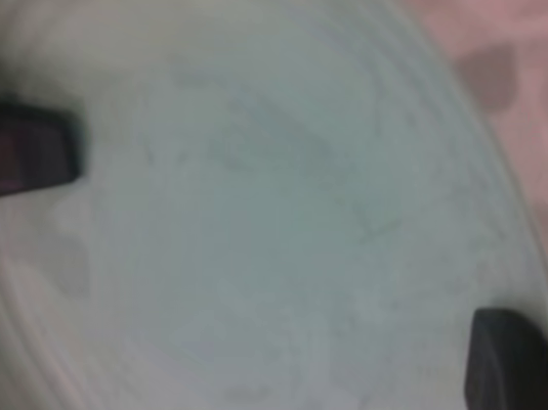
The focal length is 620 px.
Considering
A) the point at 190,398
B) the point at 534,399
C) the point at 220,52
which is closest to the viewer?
the point at 534,399

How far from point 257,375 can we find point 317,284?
1.46 inches

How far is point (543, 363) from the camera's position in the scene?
0.341ft

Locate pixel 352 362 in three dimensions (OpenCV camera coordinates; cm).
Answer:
(2.0, 4.0, 16.1)

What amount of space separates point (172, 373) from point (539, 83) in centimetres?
17.0

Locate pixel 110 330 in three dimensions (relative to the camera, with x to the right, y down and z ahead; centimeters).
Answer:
(-5.6, 4.3, 21.3)

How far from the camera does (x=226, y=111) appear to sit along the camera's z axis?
16.7cm

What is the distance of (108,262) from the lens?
0.21 meters

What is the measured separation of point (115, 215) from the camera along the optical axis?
201 millimetres

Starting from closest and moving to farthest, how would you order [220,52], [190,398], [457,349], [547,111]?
[457,349] < [220,52] < [190,398] < [547,111]

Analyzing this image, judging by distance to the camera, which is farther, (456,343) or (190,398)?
(190,398)

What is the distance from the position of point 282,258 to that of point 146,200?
0.165 ft

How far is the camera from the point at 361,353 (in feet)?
0.52

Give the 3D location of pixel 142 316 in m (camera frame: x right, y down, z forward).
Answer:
(-0.043, 0.036, 0.203)

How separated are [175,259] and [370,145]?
0.08 meters

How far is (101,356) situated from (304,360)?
0.08m

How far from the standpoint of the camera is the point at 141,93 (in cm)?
18.2

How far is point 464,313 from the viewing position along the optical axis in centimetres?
13.7

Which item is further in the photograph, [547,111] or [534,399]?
[547,111]

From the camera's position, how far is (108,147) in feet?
0.64

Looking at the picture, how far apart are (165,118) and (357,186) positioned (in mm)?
63

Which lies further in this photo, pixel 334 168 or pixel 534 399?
pixel 334 168

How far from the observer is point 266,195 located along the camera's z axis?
16.6 centimetres
